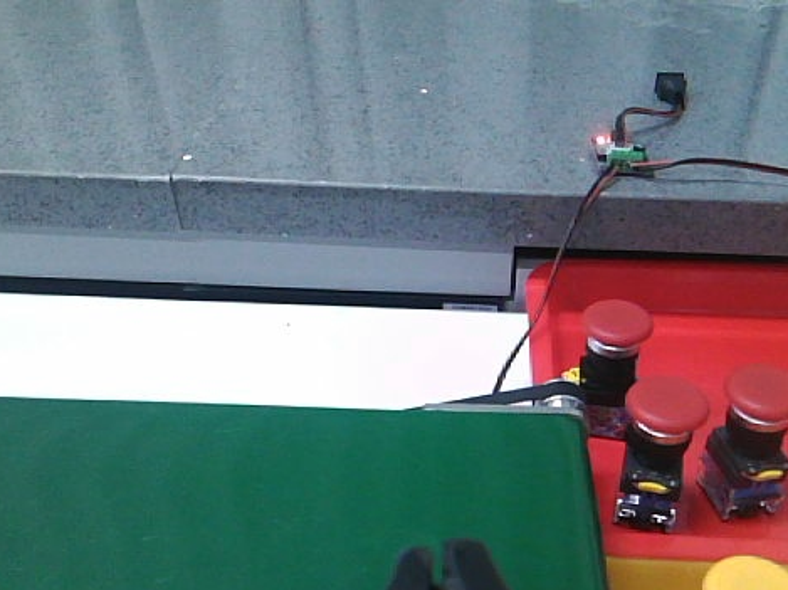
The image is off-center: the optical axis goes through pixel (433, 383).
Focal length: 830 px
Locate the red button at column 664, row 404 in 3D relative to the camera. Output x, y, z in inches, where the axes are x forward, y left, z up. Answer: (15.2, -4.2, -0.4)
